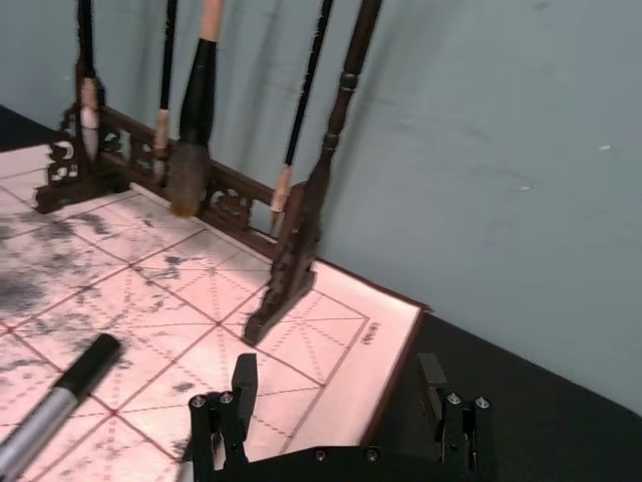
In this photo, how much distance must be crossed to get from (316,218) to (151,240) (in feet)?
0.611

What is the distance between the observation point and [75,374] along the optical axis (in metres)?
0.241

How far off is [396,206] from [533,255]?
5.49 inches

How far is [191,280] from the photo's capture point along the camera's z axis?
361 mm

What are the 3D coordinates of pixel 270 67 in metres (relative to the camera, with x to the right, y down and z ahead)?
(-0.049, -0.177, 0.401)

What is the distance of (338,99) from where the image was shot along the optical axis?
0.262m

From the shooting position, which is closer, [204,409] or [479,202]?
[204,409]

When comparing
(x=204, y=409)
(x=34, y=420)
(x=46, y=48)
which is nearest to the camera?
(x=204, y=409)

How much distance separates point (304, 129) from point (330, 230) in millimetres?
115

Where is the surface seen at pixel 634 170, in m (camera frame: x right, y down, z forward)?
(0.262, -0.059, 0.325)

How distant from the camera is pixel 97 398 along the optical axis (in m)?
0.248

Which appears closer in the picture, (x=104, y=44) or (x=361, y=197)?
(x=361, y=197)

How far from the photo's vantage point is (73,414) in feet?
0.777

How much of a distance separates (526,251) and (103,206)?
1.430ft

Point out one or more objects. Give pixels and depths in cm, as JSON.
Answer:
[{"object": "marker", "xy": [55, 403], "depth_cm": 22.5}]

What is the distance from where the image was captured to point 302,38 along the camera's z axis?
1.238ft

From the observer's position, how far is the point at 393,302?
409 millimetres

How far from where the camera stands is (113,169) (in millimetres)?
394
